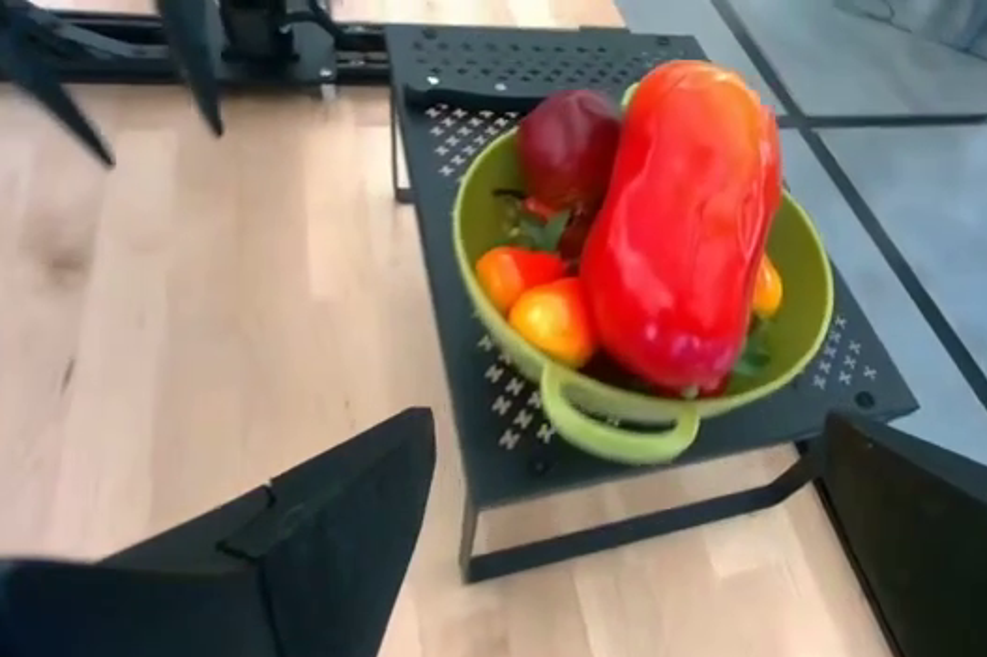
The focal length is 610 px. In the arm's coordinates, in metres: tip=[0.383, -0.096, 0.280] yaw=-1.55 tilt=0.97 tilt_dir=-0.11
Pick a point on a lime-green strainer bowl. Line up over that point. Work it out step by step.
Lime-green strainer bowl: at (618, 422)
Spot straight below the gripper: (500, 650)
Gap right in the image ~ 0.018 m
Gap up in the image ~ 0.042 m
Image right, in the arm's axes = (cos(yaw), sin(yaw)) = (cos(-1.55), sin(-1.55)) = (0.021, -1.000)
Image up, in the arm's axes = (-sin(yaw), cos(yaw)) = (1.000, 0.021)
Move = gap right * image right + gap up * image up = 0.018 * (0.021, -1.000) + 0.042 * (1.000, 0.021) = (0.042, -0.017) m
Target = tip + move = (0.383, -0.096) + (0.042, -0.017) = (0.425, -0.113) m
Distance to move = sqrt(0.042**2 + (-0.017)**2) = 0.045 m
Already lined up (within 0.02 m)? 0.045 >= 0.02, so no
